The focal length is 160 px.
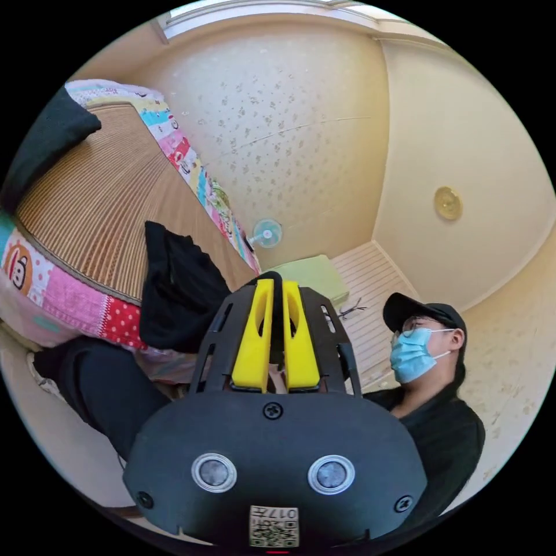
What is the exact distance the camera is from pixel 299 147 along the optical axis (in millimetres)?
1422

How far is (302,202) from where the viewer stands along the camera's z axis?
81.32 inches

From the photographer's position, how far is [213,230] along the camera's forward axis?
95.7 cm

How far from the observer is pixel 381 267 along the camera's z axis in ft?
10.218

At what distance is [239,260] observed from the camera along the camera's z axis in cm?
129.2

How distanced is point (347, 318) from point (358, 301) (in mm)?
402

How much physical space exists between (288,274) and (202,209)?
2113mm

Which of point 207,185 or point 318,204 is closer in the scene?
point 207,185

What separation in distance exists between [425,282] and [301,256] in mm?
2447

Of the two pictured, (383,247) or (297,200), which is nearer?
(297,200)

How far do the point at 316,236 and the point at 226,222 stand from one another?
1.746 metres

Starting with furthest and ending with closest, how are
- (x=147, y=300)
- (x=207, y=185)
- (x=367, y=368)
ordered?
(x=367, y=368)
(x=207, y=185)
(x=147, y=300)

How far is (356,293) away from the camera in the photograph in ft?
9.838

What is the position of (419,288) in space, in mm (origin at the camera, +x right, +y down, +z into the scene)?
(2760, 100, 2525)

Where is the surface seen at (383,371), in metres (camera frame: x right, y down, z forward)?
(1.793, 1.531, 2.258)

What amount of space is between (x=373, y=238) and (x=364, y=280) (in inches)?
42.38

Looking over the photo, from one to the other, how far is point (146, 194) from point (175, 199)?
0.717ft

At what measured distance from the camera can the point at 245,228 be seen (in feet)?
6.824

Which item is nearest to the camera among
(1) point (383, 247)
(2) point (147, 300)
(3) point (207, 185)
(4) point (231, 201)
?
(2) point (147, 300)

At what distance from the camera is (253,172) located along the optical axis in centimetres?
152.3

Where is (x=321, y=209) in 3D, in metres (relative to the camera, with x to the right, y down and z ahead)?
(0.630, -1.102, 2.262)

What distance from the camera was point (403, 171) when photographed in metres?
1.655

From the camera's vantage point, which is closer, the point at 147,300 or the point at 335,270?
the point at 147,300
